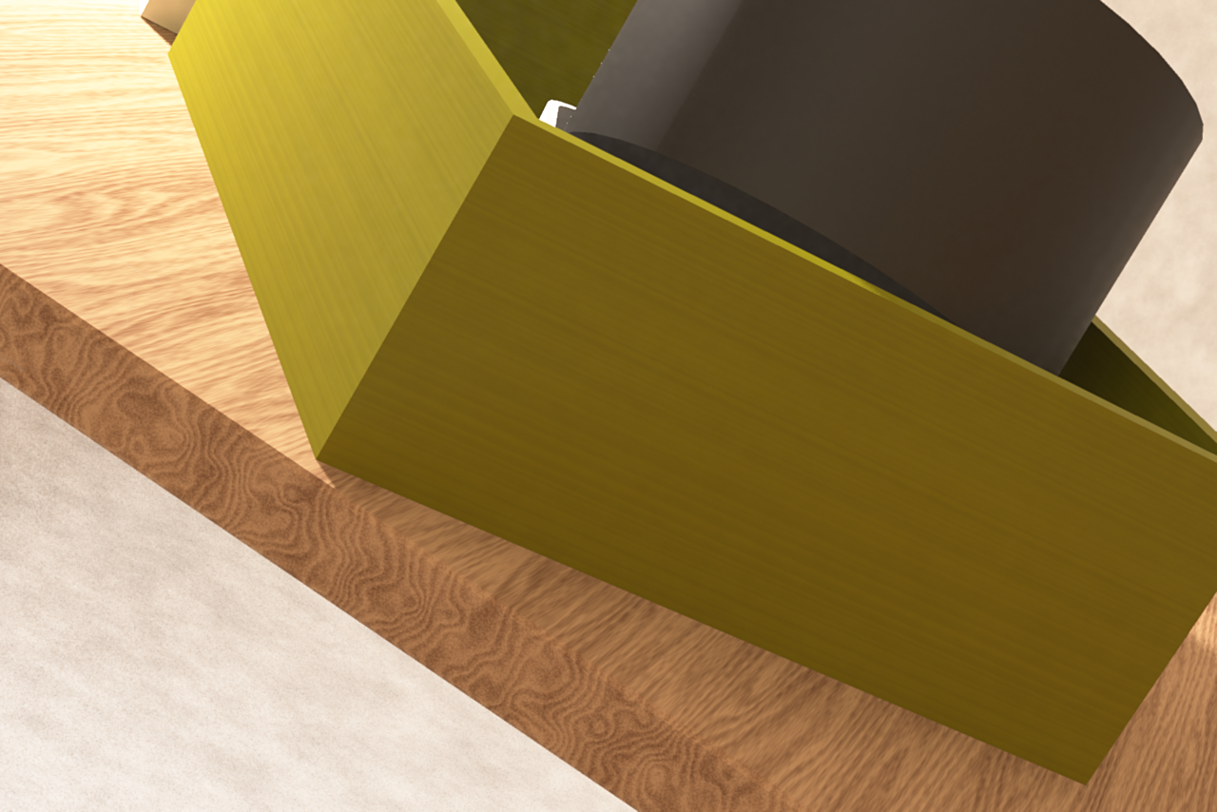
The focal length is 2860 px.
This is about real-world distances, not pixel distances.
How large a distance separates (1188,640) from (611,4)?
1.222 ft

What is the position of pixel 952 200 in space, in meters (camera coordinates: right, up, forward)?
(0.111, 0.066, 0.924)

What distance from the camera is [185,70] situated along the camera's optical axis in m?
1.165

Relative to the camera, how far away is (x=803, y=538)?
35.64 inches

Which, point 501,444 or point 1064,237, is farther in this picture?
point 1064,237

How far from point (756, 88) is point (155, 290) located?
204 millimetres

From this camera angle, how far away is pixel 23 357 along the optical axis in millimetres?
857

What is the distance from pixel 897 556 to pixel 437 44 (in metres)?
0.219

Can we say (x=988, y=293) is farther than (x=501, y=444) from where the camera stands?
Yes

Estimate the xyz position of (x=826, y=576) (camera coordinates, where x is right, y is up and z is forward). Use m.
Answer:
(0.070, -0.054, 0.913)

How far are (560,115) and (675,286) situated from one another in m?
0.259

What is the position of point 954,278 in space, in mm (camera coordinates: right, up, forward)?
(112, 41, 928)

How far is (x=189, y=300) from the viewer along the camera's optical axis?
922mm

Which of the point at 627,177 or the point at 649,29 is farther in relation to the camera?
the point at 649,29

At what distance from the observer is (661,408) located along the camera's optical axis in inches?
34.38

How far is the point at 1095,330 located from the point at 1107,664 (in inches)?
6.04

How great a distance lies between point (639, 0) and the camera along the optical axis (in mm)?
1002

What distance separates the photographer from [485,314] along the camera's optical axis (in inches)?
33.29

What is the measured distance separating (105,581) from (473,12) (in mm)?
1766

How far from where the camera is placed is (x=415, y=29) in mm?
929

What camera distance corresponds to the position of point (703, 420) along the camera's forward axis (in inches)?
34.59
